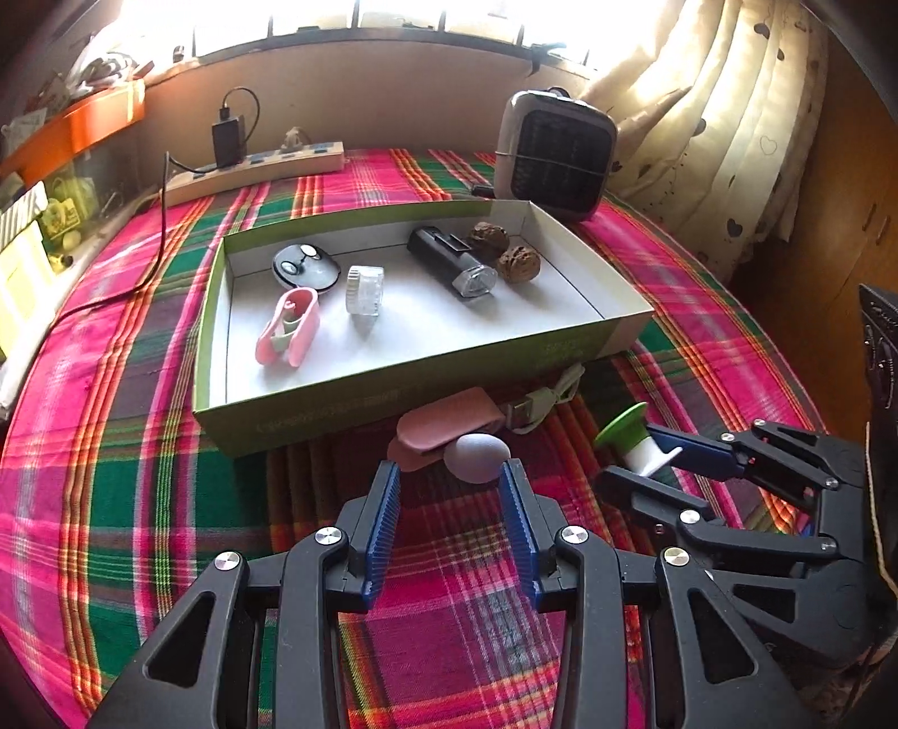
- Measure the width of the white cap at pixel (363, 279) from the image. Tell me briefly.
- Probably around 0.8 in.
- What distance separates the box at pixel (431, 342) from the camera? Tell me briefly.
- I'd say 7.3 in.
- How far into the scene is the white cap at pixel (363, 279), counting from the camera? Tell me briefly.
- I'd say 6.8 in.
